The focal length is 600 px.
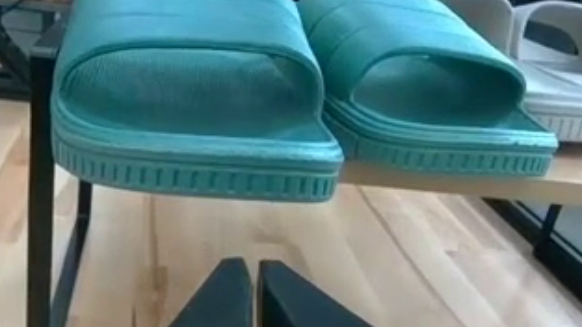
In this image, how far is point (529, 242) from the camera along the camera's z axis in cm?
59.8

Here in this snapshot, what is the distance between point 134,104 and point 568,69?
0.34 meters

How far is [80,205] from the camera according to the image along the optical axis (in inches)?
18.37

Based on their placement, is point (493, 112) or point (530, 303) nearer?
point (493, 112)

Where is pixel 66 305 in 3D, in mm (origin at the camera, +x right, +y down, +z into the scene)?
(-144, 91, 369)

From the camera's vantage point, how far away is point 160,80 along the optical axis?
0.22 metres

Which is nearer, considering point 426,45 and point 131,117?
point 131,117

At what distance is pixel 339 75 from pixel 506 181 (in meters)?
0.09

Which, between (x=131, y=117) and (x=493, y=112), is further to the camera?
(x=493, y=112)

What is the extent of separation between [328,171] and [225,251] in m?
0.30

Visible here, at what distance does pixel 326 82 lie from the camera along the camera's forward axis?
277 mm

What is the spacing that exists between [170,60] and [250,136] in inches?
1.58

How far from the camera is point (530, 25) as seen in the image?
0.45m

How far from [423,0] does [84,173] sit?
213 millimetres

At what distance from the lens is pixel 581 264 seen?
52.8cm

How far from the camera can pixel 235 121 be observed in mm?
223

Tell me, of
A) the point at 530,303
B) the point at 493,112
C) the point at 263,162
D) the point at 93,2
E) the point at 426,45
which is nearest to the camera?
the point at 263,162

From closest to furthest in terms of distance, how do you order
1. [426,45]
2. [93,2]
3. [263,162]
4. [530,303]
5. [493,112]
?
[263,162] < [93,2] < [426,45] < [493,112] < [530,303]

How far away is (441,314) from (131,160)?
0.32m

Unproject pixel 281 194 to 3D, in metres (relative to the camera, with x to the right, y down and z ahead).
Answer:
(-0.004, 0.010, 0.196)

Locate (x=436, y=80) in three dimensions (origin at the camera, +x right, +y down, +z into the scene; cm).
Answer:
(6.5, -3.8, 29.1)

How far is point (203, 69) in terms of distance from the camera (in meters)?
0.22

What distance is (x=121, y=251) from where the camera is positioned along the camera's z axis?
44.5 cm
